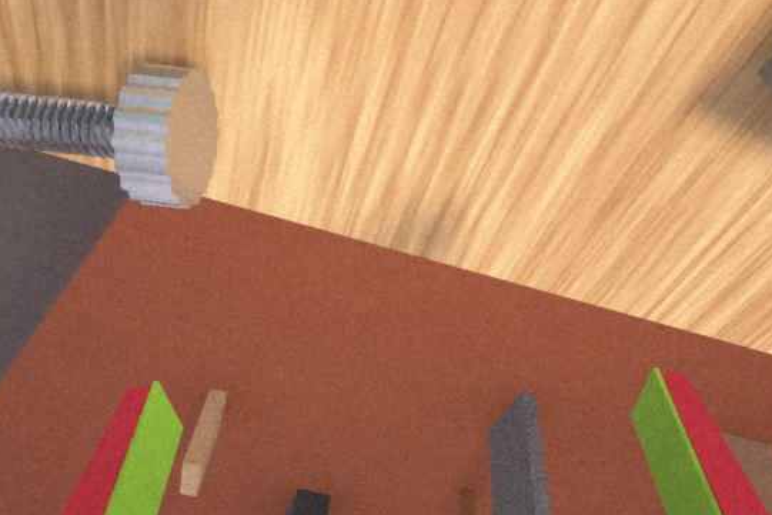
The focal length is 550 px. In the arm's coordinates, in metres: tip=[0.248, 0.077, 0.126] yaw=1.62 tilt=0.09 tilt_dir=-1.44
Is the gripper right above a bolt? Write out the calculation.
Bolt: at (144, 139)
Going straight down, the gripper lands at: (423, 152)
Error right in the image ≈ -0.067 m
Error up in the image ≈ 0.025 m
Image right, in the arm's axes = (cos(yaw), sin(yaw)) = (cos(1.62), sin(1.62)) = (-0.049, 0.999)
Image up, in the arm's axes = (-sin(yaw), cos(yaw)) = (-0.999, -0.049)
Move = error right · image right + error up · image up = -0.067 · (-0.049, 0.999) + 0.025 · (-0.999, -0.049) = (-0.022, -0.068) m
New position = tip + move = (0.248, 0.077) + (-0.022, -0.068) = (0.226, 0.009) m
Distance to move = √((-0.022)² + (-0.068)²) = 0.071 m
Lined up (within 0.02 m)? 0.071 ≥ 0.02, so no
